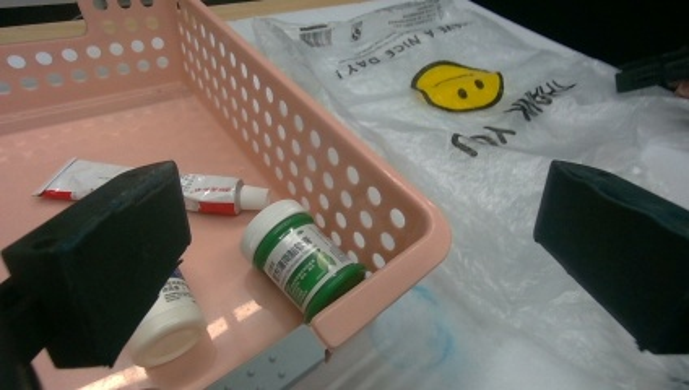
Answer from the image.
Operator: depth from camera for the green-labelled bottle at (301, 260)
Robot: 6 in
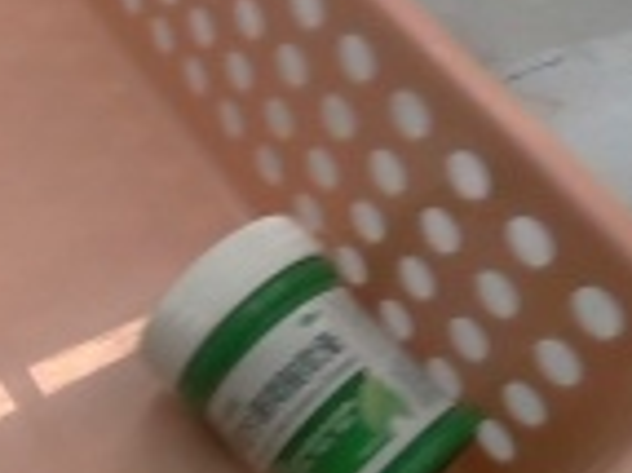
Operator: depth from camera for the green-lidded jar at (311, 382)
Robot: 7 in
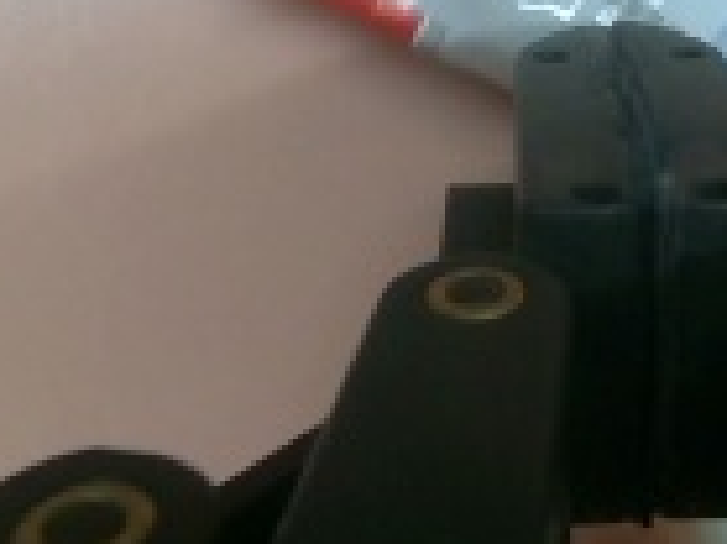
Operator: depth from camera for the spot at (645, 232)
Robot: 3 in
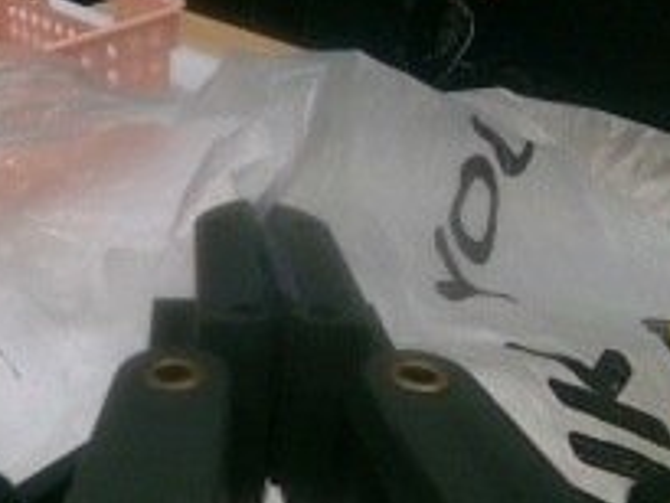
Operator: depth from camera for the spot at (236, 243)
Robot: 4 in
